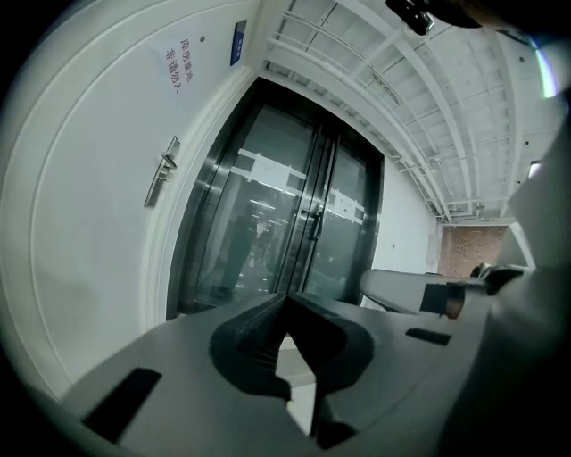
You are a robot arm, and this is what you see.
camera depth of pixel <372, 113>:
1.07 m
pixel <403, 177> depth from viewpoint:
1.75 m
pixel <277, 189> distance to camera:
1.13 m
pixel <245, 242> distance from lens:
1.04 m
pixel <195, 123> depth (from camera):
0.53 m
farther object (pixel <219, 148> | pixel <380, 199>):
Pixel <380, 199>
